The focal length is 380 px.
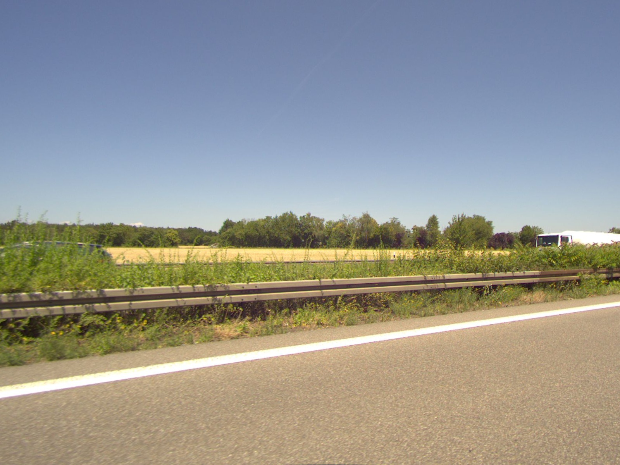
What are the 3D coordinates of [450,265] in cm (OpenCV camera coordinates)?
(356, 80, 945)

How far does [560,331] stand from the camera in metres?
5.97

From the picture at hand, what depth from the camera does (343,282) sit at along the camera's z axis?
725 cm

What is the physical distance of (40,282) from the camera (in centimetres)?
530

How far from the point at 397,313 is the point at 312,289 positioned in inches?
68.2

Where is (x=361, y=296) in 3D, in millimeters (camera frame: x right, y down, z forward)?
(1103, 1301, 8009)

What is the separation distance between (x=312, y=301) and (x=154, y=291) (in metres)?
2.69

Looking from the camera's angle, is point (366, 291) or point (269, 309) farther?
point (366, 291)

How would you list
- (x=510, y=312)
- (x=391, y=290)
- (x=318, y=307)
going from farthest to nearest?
(x=391, y=290)
(x=510, y=312)
(x=318, y=307)

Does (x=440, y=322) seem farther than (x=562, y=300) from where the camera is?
No

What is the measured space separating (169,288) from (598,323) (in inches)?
289

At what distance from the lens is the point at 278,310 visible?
6.58 metres

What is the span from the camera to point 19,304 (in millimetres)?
5027

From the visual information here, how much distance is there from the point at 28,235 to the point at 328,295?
4814mm

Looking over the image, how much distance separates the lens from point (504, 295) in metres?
9.06

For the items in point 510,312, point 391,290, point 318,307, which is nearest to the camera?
point 318,307

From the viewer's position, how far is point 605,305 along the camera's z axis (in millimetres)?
8350

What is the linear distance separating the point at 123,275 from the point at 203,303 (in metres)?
1.23

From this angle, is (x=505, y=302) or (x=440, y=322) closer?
(x=440, y=322)

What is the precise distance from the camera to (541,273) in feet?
33.5

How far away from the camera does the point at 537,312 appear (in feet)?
24.5

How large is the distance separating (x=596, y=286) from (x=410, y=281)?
22.6ft

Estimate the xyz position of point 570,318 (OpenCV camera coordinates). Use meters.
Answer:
(4.91, 1.56, 6.89)
